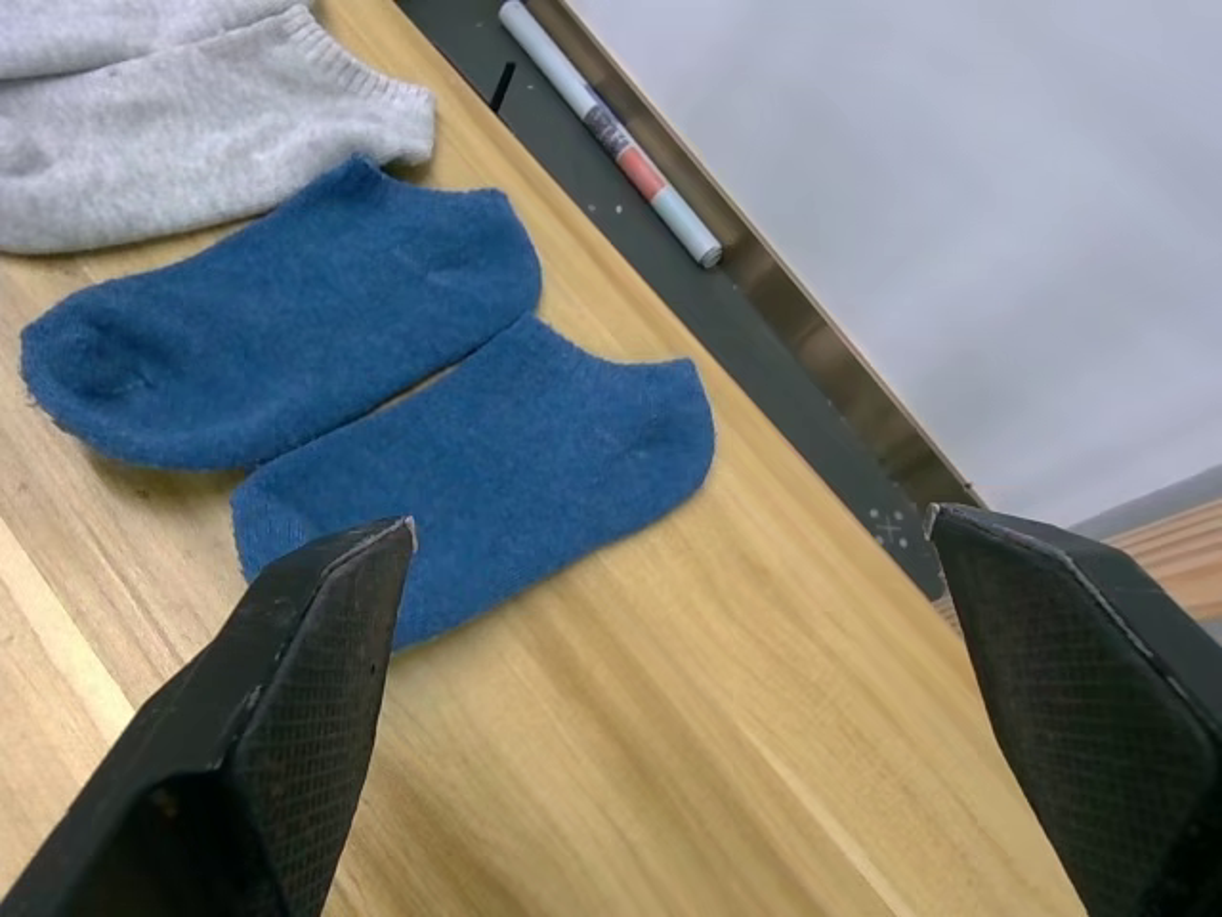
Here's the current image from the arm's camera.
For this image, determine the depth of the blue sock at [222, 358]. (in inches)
9.0 in

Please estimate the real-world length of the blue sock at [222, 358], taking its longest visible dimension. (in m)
0.167 m

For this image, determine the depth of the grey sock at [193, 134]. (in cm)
26.8 cm

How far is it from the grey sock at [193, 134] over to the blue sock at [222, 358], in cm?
10.1 cm

